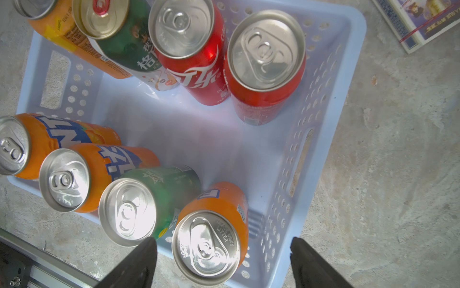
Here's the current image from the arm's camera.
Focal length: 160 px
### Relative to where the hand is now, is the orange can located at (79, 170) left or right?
Left

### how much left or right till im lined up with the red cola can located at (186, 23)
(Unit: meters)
Left by 0.031m

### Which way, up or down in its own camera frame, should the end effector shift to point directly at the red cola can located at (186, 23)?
Up

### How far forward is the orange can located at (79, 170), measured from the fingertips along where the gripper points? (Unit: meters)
About 0.061m

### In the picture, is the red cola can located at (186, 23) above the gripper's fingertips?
Yes

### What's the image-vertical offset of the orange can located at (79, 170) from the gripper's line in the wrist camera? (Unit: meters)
Up by 0.008m

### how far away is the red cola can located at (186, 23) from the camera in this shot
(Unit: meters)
About 0.128m

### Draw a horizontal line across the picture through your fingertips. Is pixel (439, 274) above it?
No

